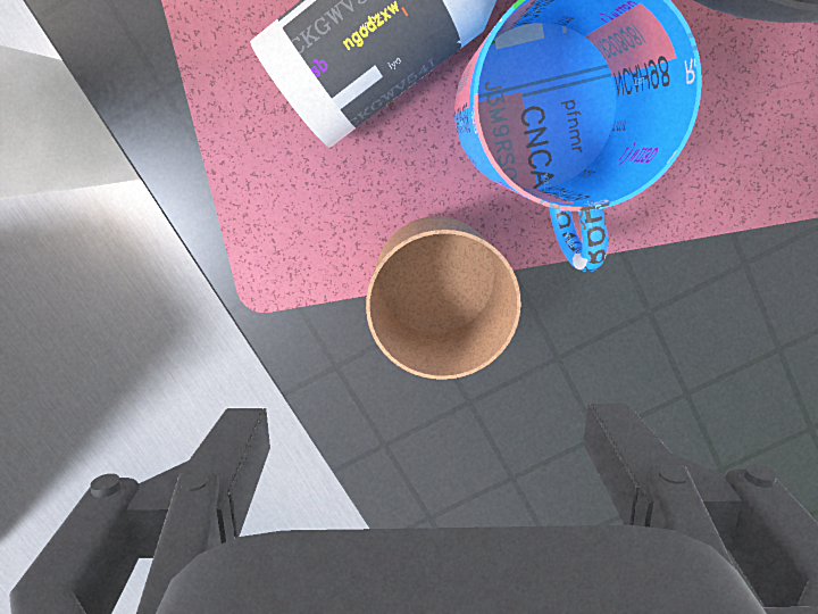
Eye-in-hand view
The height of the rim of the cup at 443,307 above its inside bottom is 5.9 centimetres.
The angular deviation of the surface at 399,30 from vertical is 70 degrees.
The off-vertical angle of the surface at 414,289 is 90 degrees.
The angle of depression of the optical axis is 75 degrees.
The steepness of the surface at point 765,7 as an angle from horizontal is 88 degrees.
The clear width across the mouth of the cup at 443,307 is 6.6 centimetres.
